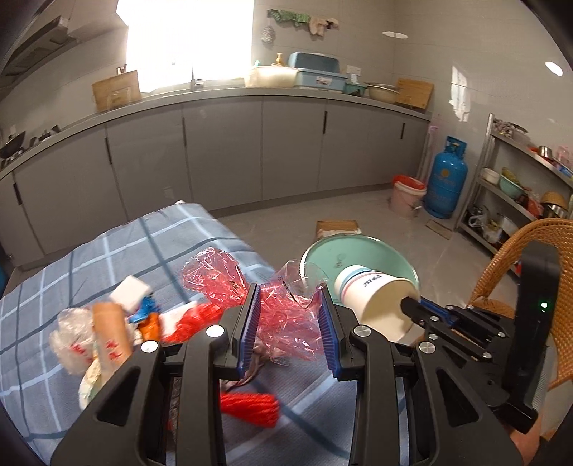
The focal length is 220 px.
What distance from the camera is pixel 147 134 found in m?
0.86

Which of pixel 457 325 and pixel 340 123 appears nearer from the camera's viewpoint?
pixel 457 325

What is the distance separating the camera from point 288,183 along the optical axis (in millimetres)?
1401

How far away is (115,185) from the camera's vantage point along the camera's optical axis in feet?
2.99

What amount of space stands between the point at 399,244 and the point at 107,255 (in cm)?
138.7

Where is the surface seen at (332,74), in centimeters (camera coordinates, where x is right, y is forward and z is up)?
(32.4, 124.5, 114.3)

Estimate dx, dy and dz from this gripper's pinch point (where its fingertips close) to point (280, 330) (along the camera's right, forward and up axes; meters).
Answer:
(-0.004, 0.002, -0.026)

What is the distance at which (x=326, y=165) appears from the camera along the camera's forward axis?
4.727ft

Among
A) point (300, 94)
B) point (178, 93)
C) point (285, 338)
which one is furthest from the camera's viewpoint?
point (178, 93)

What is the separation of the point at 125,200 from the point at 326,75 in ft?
4.98

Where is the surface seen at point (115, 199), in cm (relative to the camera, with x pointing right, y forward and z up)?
(-95.8, 95.0, 20.2)

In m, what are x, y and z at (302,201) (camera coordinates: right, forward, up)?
(0.107, 1.550, 0.243)

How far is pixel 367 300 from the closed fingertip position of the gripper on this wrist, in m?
0.08

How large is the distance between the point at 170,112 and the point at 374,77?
76.86 inches

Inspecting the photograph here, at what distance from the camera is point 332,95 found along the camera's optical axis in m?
1.13

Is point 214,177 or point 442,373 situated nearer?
point 442,373

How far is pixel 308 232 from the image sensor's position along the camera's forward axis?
129.3 centimetres

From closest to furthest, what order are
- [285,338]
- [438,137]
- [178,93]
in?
1. [285,338]
2. [178,93]
3. [438,137]

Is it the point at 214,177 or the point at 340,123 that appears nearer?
the point at 214,177

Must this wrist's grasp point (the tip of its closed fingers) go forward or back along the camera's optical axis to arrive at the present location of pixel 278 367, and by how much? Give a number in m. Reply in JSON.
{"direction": "forward", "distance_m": 0.094}

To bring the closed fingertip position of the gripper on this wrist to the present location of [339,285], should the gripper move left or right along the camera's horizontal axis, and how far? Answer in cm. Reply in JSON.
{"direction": "right", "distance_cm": 5.6}

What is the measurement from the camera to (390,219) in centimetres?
145.5

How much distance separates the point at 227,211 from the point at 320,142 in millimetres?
734

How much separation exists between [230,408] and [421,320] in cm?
19.6

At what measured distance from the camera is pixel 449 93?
49.06 inches

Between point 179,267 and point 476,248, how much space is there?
1.88 metres

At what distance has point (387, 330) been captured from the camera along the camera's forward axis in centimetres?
18.3
